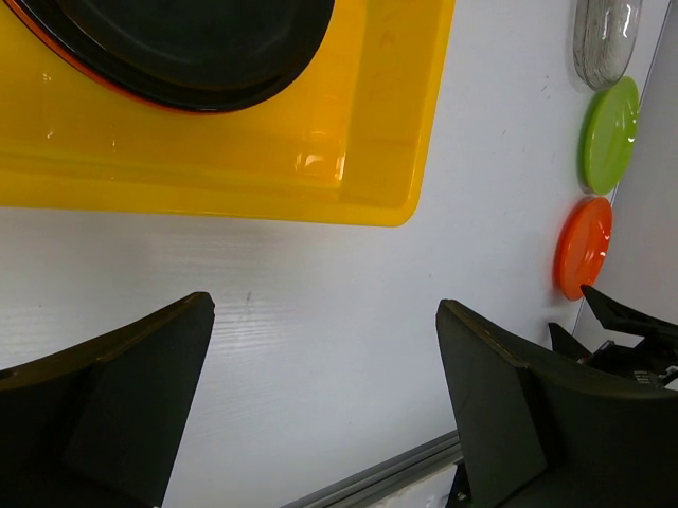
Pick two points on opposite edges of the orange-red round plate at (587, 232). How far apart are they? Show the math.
True size ≈ 14.3 cm
Edge pixels: (568, 299), (596, 198)
Size in the image = √((596 − 568)² + (299 − 198)²) = 105 px
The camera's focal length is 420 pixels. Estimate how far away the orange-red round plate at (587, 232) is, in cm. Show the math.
Distance = focal length × true size ÷ size in the image = 420 × 14.3 ÷ 105 = 57.2 cm
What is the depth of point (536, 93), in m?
0.424
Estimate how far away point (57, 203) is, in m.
0.138
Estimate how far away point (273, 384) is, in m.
0.297
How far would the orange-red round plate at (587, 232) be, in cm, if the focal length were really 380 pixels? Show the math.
Distance = focal length × true size ÷ size in the image = 380 × 14.3 ÷ 105 = 51.8 cm
